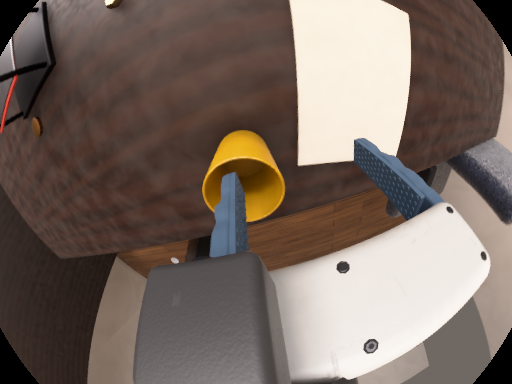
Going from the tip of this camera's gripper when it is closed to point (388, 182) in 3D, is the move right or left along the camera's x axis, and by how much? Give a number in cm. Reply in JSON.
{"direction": "right", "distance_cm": 9.6}

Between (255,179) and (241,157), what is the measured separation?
0.09 meters

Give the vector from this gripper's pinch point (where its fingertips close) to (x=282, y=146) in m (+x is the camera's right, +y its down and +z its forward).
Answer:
(0.044, -0.048, 0.072)

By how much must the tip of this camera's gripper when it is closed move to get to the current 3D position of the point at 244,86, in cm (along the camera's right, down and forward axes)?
(0.0, -10.3, 2.4)

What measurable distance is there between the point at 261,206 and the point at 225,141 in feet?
0.25

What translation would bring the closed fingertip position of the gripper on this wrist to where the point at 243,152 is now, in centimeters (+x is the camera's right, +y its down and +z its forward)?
(0.2, -2.3, -0.5)

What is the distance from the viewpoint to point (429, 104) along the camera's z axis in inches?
6.36

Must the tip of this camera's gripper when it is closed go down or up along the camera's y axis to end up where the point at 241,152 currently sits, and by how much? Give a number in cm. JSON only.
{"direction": "up", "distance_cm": 2.3}

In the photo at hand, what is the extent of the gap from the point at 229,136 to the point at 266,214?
0.299ft

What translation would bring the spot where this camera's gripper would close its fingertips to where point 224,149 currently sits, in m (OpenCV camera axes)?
(-0.016, -0.030, 0.012)

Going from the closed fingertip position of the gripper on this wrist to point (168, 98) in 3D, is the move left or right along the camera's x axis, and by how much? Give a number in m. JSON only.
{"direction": "left", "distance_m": 0.085}

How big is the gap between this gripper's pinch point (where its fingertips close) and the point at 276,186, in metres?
0.04

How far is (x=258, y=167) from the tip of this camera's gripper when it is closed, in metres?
0.08

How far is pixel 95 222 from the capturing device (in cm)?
26.6

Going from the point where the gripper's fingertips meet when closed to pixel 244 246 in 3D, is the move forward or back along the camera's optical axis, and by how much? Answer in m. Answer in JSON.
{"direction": "back", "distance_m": 0.046}

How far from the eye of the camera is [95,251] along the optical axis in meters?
0.34

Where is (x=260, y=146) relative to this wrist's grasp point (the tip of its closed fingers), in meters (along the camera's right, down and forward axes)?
(0.016, -0.034, 0.020)

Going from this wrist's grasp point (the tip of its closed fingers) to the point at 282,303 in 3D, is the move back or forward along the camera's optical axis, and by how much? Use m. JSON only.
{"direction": "back", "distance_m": 0.094}

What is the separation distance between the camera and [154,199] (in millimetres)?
242

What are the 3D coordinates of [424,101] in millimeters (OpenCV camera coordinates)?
(274, -147, 160)
